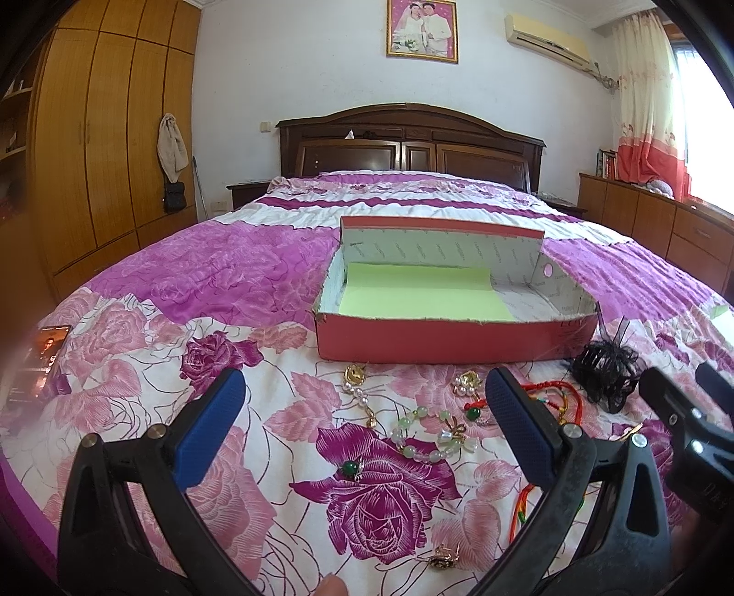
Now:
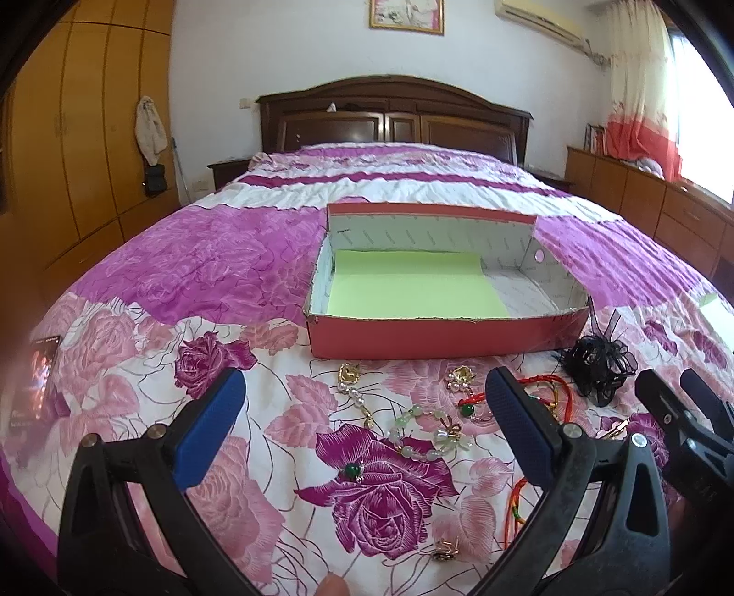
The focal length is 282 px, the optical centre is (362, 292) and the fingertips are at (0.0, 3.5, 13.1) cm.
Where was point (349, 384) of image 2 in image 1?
[354, 385]
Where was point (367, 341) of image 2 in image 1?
[374, 342]
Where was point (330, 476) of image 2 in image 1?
[328, 472]
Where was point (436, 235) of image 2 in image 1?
[446, 249]
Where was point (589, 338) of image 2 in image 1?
[598, 343]
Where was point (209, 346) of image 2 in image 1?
[218, 342]
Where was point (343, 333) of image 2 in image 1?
[350, 333]
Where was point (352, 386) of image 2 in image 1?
[357, 386]
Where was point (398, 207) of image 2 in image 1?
[410, 222]
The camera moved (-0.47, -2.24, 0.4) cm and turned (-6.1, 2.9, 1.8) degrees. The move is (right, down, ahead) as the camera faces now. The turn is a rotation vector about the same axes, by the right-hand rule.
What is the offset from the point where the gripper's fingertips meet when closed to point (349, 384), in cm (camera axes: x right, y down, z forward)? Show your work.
In image 1: (354, 385)
Lens distortion: small
Corrected for the turn = (354, 385) rotated by (6.1, -2.9, -1.8) degrees = (342, 353)
Disparity in y = 353 − 384 = -31 px
Pixels from centre = 353 − 292 = 61 px
Depth = (focal length × move down − pixels from centre × move ahead) ÷ disparity = (282 × (-2.24) − 61 × 0.4) ÷ (-31) = (-631.68 − 24.4) ÷ (-31) = -656.08 ÷ (-31) = 21.2 cm
Right of the camera ≈ -1.0 cm
Down from the camera ≈ 7.2 cm
Offset = (right, down, depth) − fingertips = (-1.0, 7.2, 21.2) − (0.0, 3.5, 13.1) = (-1.0, 3.7, 8.1) cm
Between the fingers? no
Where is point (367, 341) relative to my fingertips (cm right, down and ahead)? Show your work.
In image 1: (374, 342)
Lens distortion: small
Corrected for the turn = (374, 342) rotated by (6.1, -2.9, -1.8) degrees = (361, 311)
Disparity in y = 311 − 341 = -30 px
Pixels from centre = 311 − 292 = 19 px
Depth = (focal length × move down − pixels from centre × move ahead) ÷ disparity = (282 × (-2.24) − 19 × 0.4) ÷ (-30) = (-631.68 − 7.6) ÷ (-30) = -639.28 ÷ (-30) = 21.3 cm
Right of the camera = (x − centre x) × depth ÷ focal length = (367 − 362) × 21.3 ÷ 282 = 0.4 cm
Down from the camera = (y − centre y) × depth ÷ focal length = (341 − 292) × 21.3 ÷ 282 = 3.7 cm
Offset = (right, down, depth) − fingertips = (0.4, 3.7, 21.3) − (0.0, 3.5, 13.1) = (0.4, 0.2, 8.2) cm
Between the fingers? no
